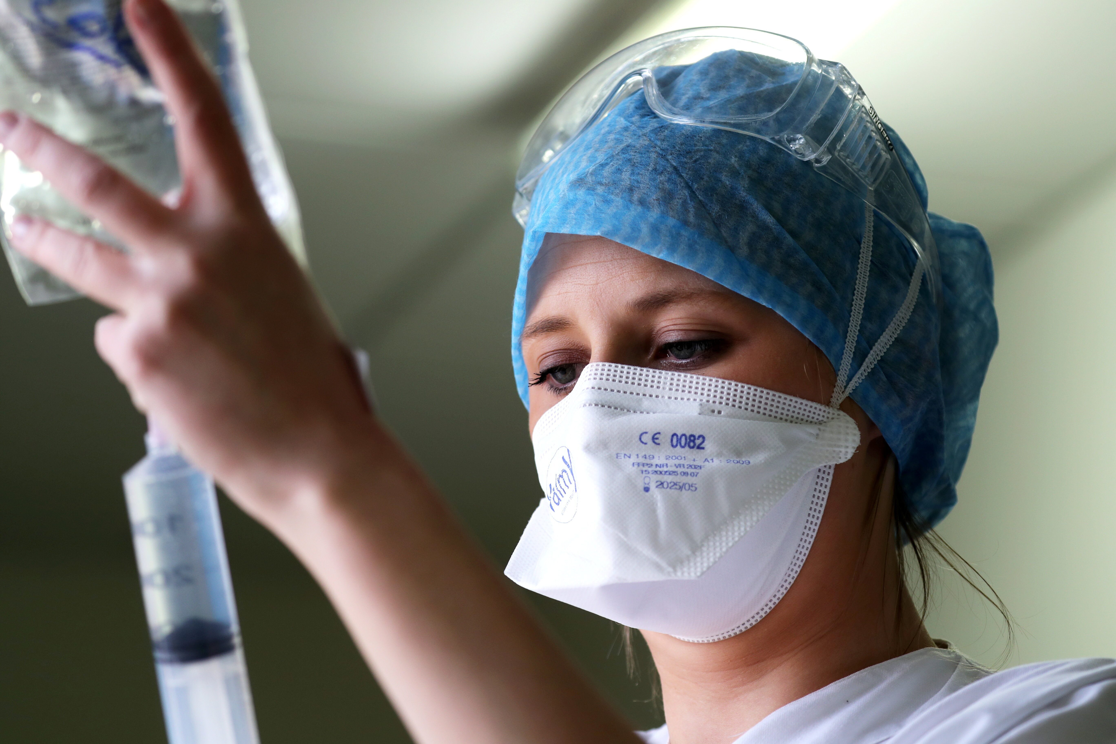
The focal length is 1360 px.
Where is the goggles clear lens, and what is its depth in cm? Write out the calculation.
Pixel: (767, 114)
Edge pixels: (576, 84), (894, 151)
Size in the image = sqrt((894 - 576)^2 + (151 - 84)^2) = 325 px
Real size ≈ 15.8 cm
Distance from the camera = focal length * real size / size in the image = 1360 * 15.8 / 325 = 66.1 cm
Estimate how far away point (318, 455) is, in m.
0.358
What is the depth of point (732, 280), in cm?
59.9
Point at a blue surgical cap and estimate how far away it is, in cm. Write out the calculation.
Pixel: (786, 259)
Edge pixels: (591, 128), (977, 389)
Size in the image = sqrt((977 - 591)^2 + (389 - 128)^2) = 466 px
Real size ≈ 21.5 cm
Distance from the camera = focal length * real size / size in the image = 1360 * 21.5 / 466 = 62.7 cm
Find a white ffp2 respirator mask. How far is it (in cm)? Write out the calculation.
Pixel: (676, 500)
Edge pixels: (522, 537), (850, 456)
Size in the image = sqrt((850 - 522)^2 + (537 - 456)^2) = 338 px
Real size ≈ 14.6 cm
Distance from the camera = focal length * real size / size in the image = 1360 * 14.6 / 338 = 58.7 cm
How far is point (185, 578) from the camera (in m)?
0.419
